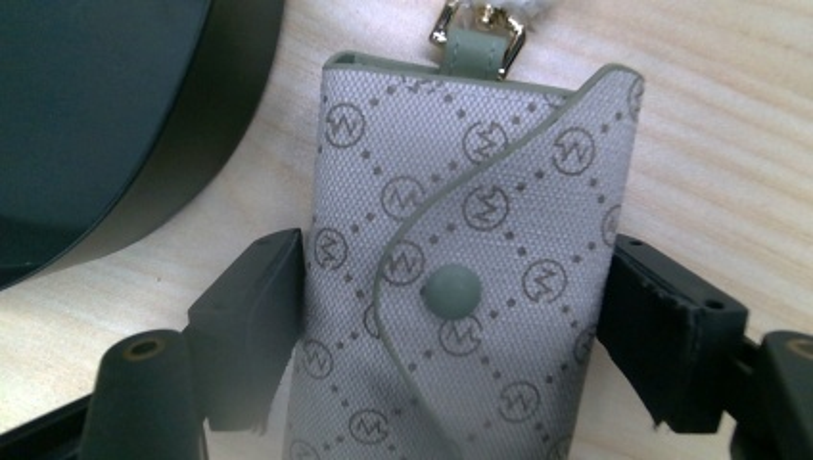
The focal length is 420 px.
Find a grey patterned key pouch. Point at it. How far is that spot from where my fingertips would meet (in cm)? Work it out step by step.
Where the fingertips would meet: pixel (438, 253), depth ≈ 11.2 cm
Grey patterned key pouch: pixel (472, 167), depth ≈ 7.6 cm
Ahead = object depth - fingertip depth = 7.6 - 11.2 = -3.6 cm
Right of the fingertips ≈ 0.3 cm
Down from the fingertips ≈ -1.8 cm
Straight-line distance = √(ahead² + right² + down²) = √((-3.6)² + 0.3² + (-1.8)²) = 4.0 cm
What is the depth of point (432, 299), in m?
0.074
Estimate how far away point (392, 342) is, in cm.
7.5
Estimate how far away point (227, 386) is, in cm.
6.4
